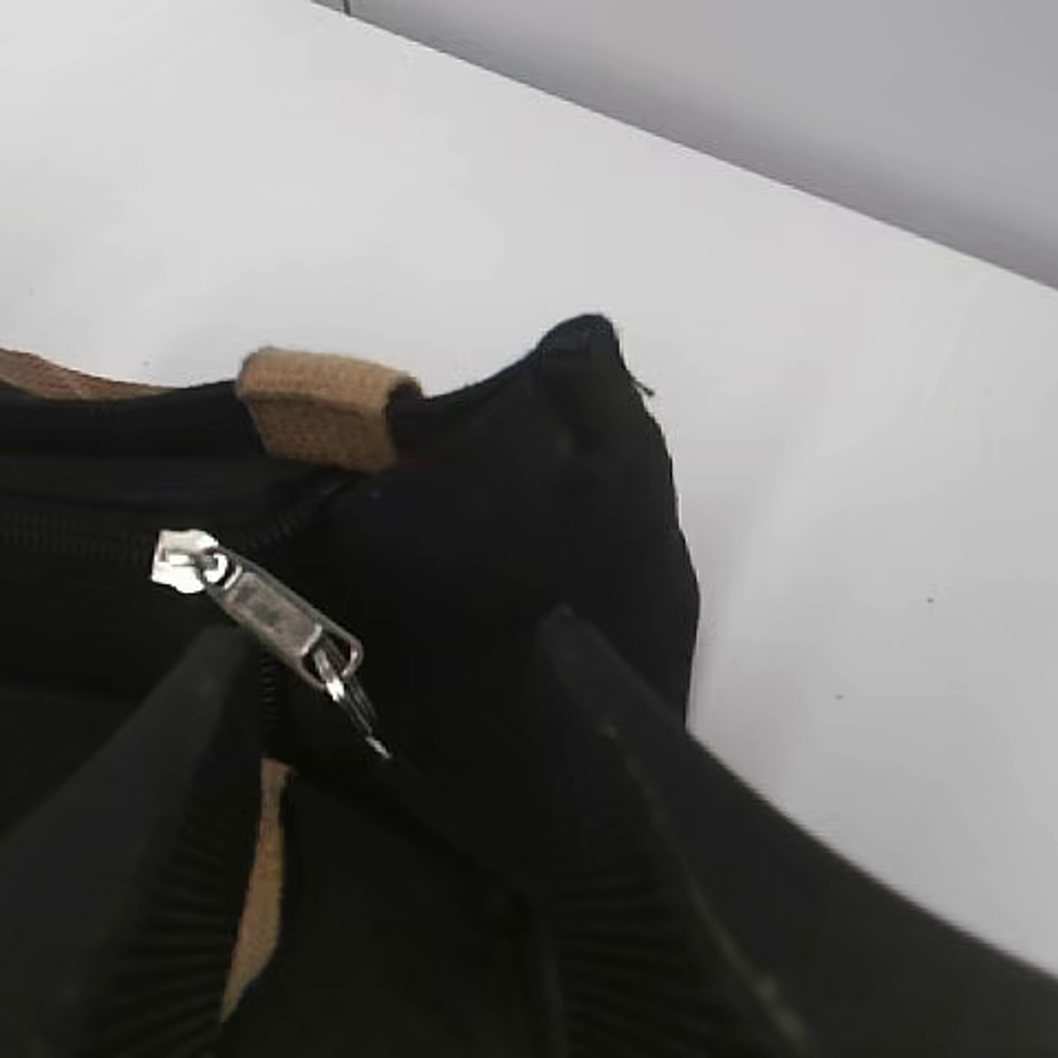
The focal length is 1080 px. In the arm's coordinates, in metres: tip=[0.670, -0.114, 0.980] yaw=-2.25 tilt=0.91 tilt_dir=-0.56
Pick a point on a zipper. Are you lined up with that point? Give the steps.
Zipper: at (27, 532)
Where the gripper would land if lowered vertically: (494, 904)
Offset right in the picture: about -0.053 m
Offset up in the picture: about 0.033 m
Picture right, in the arm's axes = (cos(yaw), sin(yaw)) = (cos(-2.25), sin(-2.25)) = (-0.628, -0.778)
Picture up, in the arm's axes = (-sin(yaw), cos(yaw)) = (0.778, -0.628)
Move = offset right * picture right + offset up * picture up = -0.053 * (-0.628, -0.778) + 0.033 * (0.778, -0.628) = (0.059, 0.021) m
New position = tip + move = (0.670, -0.114) + (0.059, 0.021) = (0.729, -0.093) m
Distance to move = sqrt(0.059^2 + 0.021^2) = 0.063 m
Lined up (within 0.02 m)? 0.063 >= 0.02, so no
